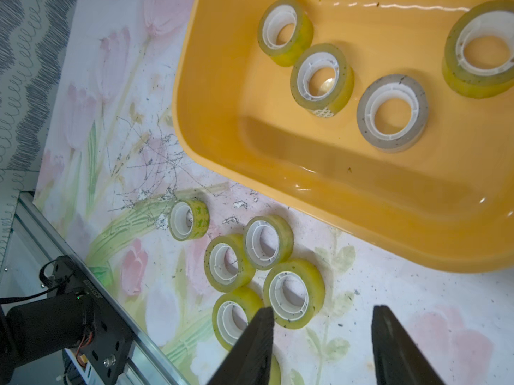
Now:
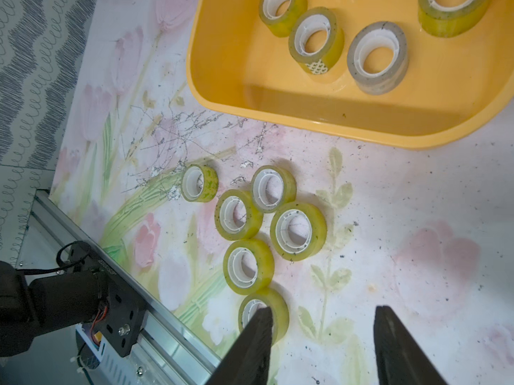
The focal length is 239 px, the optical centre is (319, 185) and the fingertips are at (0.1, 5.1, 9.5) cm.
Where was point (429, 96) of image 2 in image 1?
[449, 164]
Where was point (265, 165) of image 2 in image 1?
[260, 213]
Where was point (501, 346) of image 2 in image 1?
out of view
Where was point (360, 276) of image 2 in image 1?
[358, 350]
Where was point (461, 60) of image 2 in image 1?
[489, 127]
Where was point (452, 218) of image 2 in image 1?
[464, 307]
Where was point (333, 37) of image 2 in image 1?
[342, 83]
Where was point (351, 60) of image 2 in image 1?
[361, 115]
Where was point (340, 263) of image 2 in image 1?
[337, 332]
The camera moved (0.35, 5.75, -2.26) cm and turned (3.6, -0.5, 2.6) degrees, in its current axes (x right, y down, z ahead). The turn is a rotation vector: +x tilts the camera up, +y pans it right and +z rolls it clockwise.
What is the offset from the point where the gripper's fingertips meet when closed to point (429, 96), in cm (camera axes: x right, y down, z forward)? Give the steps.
In image 1: (449, 164)
Lens distortion: small
With the camera's turn undone = (449, 164) rotated by (-3.6, 0.5, -2.6) degrees = (450, 173)
Disparity in y = 173 - 96 = 77 px
Pixels from centre = 173 - 185 = -12 px
Depth = (focal length · move down - pixels from centre · move ahead) / disparity = (239 · 5.75 - (-12) · (-2.26)) / 77 = (1374.25 - 27.12) / 77 = 1347.13 / 77 = 17.5 cm
Right of the camera ≈ 8.0 cm
Down from the camera ≈ -6.1 cm
Offset = (right, down, depth) - fingertips = (8.0, -6.1, 17.5) - (0.1, 5.1, 9.5) = (7.9, -11.2, 8.0) cm
Would the fingertips close on that exact spot? no
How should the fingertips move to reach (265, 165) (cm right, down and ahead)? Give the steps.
In image 1: (260, 213)
Lens distortion: small
With the camera's turn undone = (260, 213) rotated by (-3.6, 0.5, -2.6) degrees = (263, 231)
Disparity in y = 231 - 165 = 66 px
Pixels from centre = 231 - 185 = 46 px
Depth = (focal length · move down - pixels from centre · move ahead) / disparity = (239 · 5.75 - 46 · (-2.26)) / 66 = (1374.25 - (-103.96)) / 66 = 1478.21 / 66 = 22.4 cm
Right of the camera = (x - centre x) · depth / focal length = (265 - 319) · 22.4 / 239 = -5.1 cm
Down from the camera = (y - centre y) · depth / focal length = (165 - 185) · 22.4 / 239 = -1.9 cm
Offset = (right, down, depth) - fingertips = (-5.1, -1.9, 22.4) - (0.1, 5.1, 9.5) = (-5.2, -7.0, 12.9) cm
Would the fingertips close on that exact spot? no
